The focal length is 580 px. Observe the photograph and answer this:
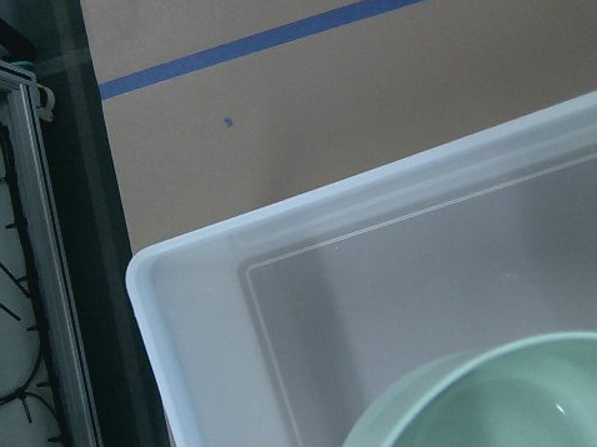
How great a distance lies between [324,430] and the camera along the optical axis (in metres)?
0.319

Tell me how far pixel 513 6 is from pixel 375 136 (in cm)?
9.4

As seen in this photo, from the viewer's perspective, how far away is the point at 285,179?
1.079ft

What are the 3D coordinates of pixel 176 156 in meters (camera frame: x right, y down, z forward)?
(-0.072, -0.039, 0.343)

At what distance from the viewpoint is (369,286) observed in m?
0.315

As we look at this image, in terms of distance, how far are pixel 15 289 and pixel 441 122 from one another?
1136 millimetres

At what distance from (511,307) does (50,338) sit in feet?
3.588

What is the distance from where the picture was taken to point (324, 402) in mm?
319

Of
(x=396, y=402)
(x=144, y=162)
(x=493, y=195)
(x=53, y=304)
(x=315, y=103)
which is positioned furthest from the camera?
(x=53, y=304)

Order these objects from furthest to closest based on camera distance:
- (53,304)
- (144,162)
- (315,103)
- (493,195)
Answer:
(53,304), (144,162), (315,103), (493,195)

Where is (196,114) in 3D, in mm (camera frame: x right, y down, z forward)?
(-60, -64, 341)

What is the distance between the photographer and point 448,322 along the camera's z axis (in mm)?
305

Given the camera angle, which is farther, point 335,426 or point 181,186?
point 181,186

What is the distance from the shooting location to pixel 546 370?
22.3cm

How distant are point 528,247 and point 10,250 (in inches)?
45.89

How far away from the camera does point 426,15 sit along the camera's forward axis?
31.1 cm

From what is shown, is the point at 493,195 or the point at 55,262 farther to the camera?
the point at 55,262

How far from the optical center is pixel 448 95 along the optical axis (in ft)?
1.011

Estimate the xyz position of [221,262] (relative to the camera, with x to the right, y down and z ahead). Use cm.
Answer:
(-4.4, 2.3, 33.5)

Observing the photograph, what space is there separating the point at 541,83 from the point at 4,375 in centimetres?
124.6

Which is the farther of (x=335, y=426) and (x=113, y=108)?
(x=113, y=108)

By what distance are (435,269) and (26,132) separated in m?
1.115

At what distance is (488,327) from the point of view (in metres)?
0.300
